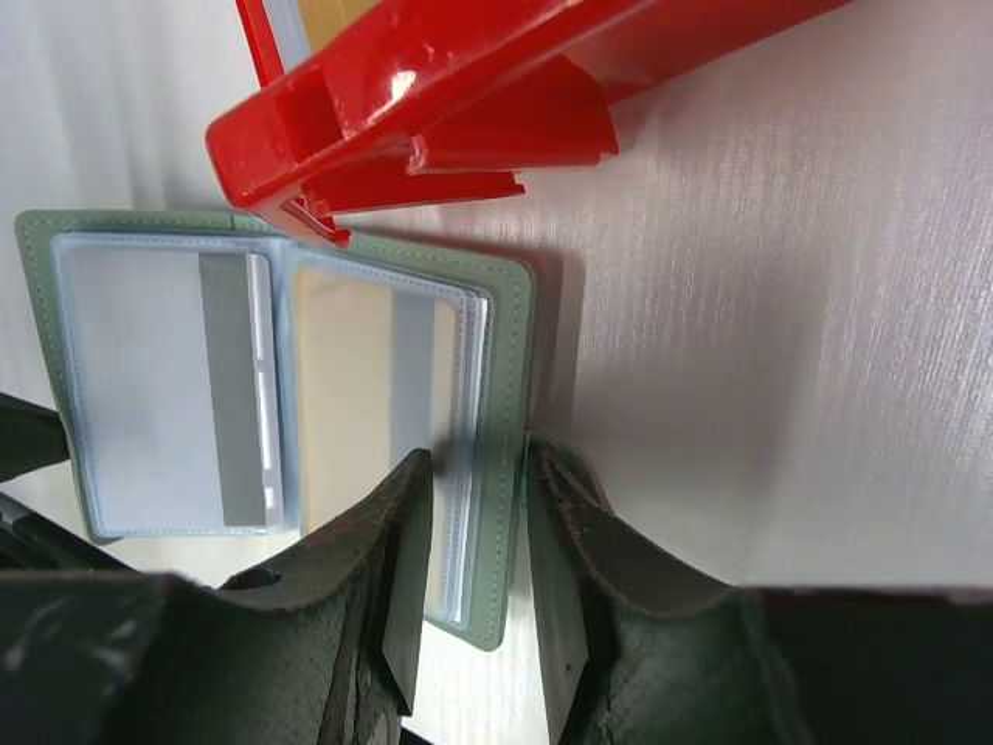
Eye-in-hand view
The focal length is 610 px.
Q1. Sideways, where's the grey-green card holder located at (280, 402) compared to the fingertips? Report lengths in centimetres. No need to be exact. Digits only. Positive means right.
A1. -6

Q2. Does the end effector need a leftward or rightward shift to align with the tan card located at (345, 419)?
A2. left

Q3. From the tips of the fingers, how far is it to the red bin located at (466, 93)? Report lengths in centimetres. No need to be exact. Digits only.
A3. 11

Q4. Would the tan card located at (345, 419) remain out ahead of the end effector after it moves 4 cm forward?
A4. No

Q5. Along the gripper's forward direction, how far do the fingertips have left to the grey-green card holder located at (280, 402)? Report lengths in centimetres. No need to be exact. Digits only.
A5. 3

